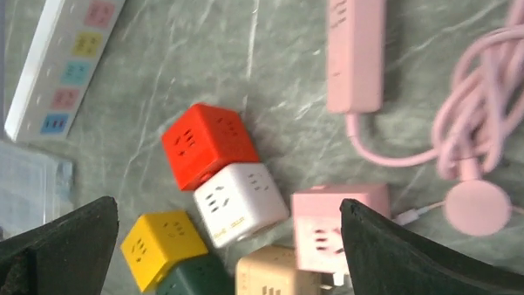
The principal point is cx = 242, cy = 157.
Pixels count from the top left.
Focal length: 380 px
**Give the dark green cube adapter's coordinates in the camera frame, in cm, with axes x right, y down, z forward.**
[-4.4, 12.6, 35.8]

